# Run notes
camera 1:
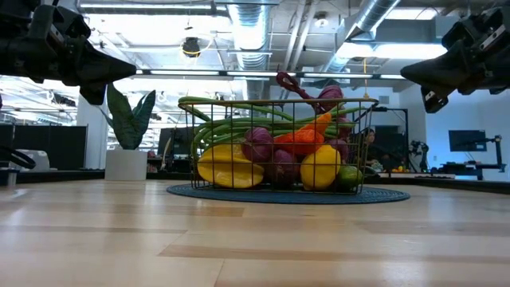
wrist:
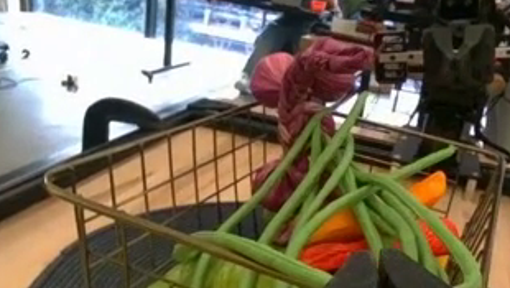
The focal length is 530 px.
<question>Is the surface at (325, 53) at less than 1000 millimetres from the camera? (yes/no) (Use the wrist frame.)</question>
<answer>yes</answer>
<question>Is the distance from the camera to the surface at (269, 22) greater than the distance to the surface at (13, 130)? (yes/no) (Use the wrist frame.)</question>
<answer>yes</answer>
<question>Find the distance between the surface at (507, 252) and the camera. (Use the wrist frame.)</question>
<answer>527 millimetres</answer>
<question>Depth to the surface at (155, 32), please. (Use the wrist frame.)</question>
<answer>4467 millimetres</answer>
